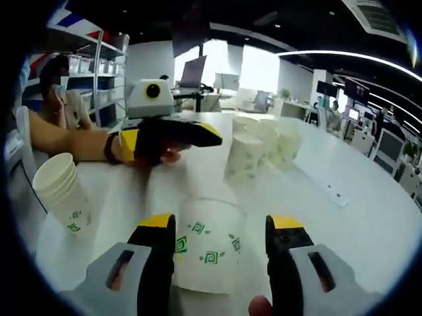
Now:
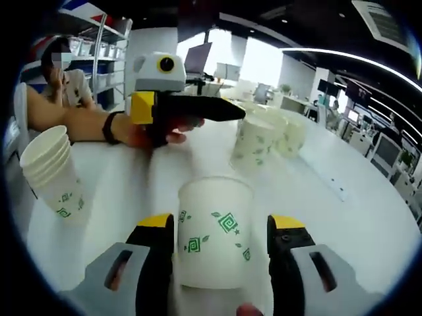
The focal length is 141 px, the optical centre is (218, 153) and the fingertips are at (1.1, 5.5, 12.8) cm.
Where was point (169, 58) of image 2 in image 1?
[154, 85]
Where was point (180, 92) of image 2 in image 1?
[170, 116]
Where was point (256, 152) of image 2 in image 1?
[247, 167]
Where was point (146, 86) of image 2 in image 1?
[136, 113]
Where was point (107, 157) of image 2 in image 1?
[109, 176]
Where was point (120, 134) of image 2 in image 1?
[120, 155]
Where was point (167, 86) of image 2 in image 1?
[156, 111]
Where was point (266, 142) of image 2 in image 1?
[255, 158]
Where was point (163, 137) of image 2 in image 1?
[158, 158]
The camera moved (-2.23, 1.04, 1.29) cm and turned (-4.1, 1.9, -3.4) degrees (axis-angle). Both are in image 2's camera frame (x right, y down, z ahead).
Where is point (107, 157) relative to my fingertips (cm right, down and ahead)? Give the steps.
Match in image 1: (109, 176)
Lens distortion: too large to triangulate
Depth by eye ≈ 20.8 cm
Right of the camera ≈ -21.6 cm
Down from the camera ≈ 0.8 cm
Offset = (right, down, depth) − fingertips = (-21.6, 0.8, 20.8) − (1.1, 5.5, 12.8) = (-22.7, -4.7, 8.0) cm
Between the fingers? no
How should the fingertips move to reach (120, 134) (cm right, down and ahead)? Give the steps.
Match in image 1: (120, 155)
Lens distortion: too large to triangulate
Depth by eye ≈ 22.9 cm
Right of the camera ≈ -19.5 cm
Down from the camera ≈ -3.7 cm
Offset = (right, down, depth) − fingertips = (-19.5, -3.7, 22.9) − (1.1, 5.5, 12.8) = (-20.6, -9.2, 10.1) cm
Between the fingers? no
